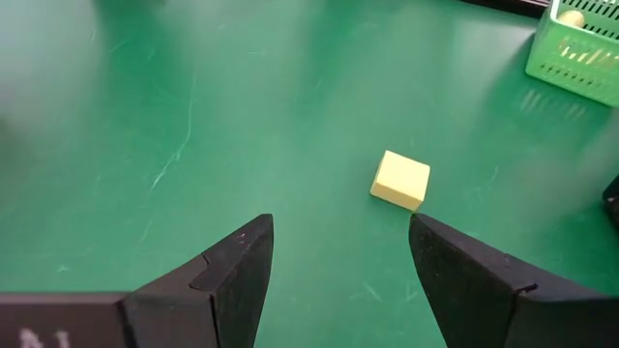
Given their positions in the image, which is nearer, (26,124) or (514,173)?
(26,124)

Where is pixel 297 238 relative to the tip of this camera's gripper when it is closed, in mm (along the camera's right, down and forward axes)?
(-18, 16, 70)

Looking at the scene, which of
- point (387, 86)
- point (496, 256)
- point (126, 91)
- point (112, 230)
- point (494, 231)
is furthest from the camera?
point (387, 86)

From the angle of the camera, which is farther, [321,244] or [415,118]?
[415,118]

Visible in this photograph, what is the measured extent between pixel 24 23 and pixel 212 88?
0.172m

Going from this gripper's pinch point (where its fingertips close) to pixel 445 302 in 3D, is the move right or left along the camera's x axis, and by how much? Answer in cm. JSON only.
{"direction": "right", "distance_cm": 2.5}

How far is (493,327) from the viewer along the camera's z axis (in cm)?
6.4

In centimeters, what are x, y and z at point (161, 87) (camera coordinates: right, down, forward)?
(-11.5, -6.8, 23.7)

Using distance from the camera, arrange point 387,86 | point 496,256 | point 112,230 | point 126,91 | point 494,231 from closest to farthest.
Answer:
point 496,256 → point 112,230 → point 494,231 → point 126,91 → point 387,86

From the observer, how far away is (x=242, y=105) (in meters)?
0.236

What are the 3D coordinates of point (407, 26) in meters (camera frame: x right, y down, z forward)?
(0.105, -0.165, 0.342)

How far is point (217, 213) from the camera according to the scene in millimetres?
182

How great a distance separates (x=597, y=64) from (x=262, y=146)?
0.305 meters

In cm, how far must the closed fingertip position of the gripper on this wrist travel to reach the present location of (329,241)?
7.3

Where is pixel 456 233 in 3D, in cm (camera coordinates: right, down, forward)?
(4.0, 1.6, 8.7)

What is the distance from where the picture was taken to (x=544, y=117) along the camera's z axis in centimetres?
27.7

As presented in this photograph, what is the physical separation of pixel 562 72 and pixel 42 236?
0.422 metres

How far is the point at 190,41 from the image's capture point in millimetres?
275

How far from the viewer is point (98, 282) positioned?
0.496ft

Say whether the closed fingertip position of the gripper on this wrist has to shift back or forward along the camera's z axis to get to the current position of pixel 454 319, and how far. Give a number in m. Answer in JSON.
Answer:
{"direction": "back", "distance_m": 0.031}

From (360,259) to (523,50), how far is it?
327 millimetres

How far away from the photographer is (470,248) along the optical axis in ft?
0.250

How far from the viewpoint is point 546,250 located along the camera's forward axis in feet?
0.642

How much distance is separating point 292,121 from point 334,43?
11.8 centimetres

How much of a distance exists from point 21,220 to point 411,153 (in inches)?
9.45

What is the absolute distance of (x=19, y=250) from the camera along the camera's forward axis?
0.509ft

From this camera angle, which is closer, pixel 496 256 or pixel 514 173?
pixel 496 256
